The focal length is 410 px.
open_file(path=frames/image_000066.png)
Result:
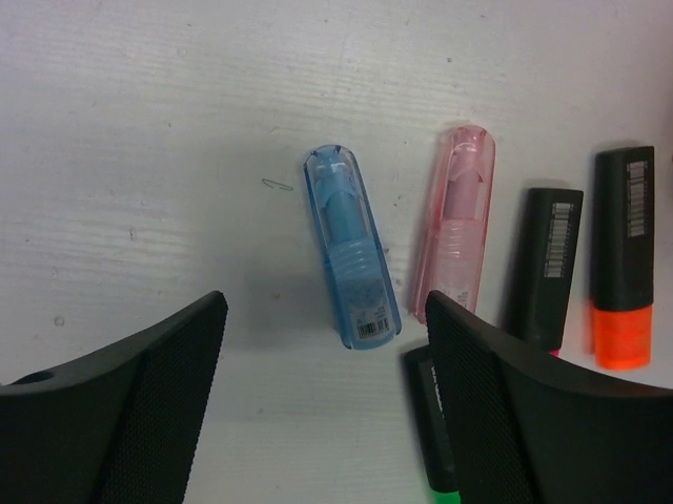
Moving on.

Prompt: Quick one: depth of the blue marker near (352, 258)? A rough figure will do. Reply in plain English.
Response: 0.16m, roughly.

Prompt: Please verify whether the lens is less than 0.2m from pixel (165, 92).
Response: Yes.

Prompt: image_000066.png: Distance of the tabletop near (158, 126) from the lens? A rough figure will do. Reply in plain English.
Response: That's 0.15m.

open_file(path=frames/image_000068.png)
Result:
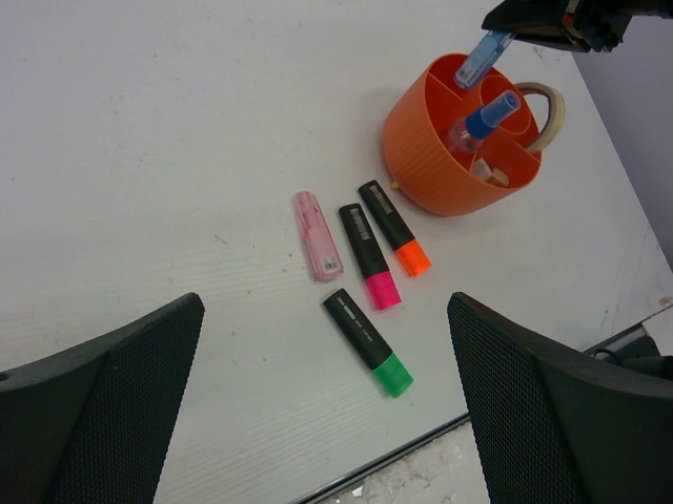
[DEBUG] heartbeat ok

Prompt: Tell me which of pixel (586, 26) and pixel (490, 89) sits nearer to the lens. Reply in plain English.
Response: Pixel (586, 26) is closer.

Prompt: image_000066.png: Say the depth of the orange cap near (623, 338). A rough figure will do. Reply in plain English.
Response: 0.19m, roughly.

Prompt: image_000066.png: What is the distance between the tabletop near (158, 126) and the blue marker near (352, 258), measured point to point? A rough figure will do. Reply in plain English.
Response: They're about 0.09m apart.

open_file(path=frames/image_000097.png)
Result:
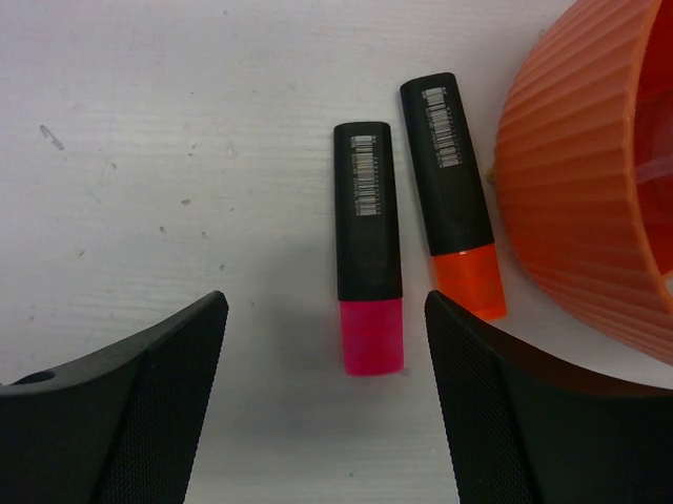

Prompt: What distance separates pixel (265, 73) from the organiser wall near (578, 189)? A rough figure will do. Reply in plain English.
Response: Looks like 0.13m.

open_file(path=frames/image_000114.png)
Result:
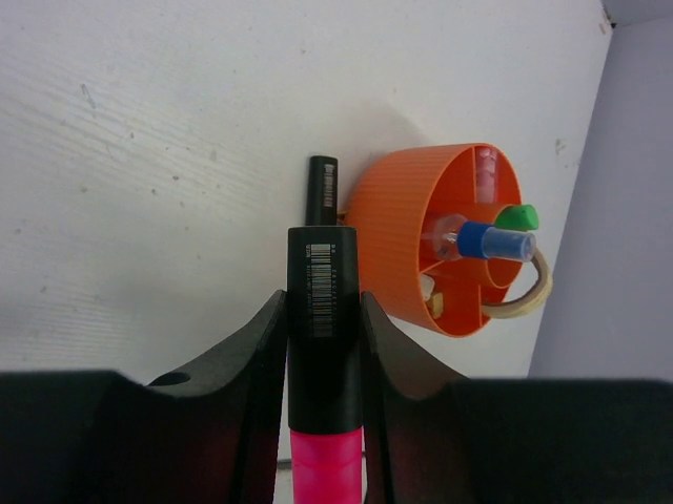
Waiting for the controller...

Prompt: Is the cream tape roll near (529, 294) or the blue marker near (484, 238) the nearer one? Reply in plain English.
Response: The blue marker is nearer the lens.

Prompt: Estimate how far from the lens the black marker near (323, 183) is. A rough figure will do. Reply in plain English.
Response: Looks like 0.31m.

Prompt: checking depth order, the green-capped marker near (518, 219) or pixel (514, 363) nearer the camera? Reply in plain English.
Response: Should be the green-capped marker near (518, 219).

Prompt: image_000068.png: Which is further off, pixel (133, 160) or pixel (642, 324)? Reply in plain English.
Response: Farther: pixel (642, 324)

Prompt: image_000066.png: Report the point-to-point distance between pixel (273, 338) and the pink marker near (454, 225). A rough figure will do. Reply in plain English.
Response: Approximately 0.09m.

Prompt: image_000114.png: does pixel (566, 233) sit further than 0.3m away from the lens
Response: Yes.

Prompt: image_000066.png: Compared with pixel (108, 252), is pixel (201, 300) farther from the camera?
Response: No.

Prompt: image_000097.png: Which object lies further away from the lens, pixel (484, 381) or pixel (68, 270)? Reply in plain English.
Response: Pixel (68, 270).

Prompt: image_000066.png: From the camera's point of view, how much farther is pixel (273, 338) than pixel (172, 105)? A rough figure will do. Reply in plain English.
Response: Roughly 0.03m.

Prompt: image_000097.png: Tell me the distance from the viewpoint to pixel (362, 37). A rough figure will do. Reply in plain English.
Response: Its depth is about 0.17m.

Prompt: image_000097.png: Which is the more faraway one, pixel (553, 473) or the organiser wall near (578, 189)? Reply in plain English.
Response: My answer is the organiser wall near (578, 189).

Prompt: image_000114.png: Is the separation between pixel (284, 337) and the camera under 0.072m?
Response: No.

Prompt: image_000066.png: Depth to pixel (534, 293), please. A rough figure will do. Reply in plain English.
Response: Roughly 0.18m.

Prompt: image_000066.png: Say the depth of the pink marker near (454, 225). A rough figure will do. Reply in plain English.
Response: I'd say 0.17m.

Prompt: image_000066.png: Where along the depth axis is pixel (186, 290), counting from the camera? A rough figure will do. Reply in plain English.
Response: About 0.17m from the camera.

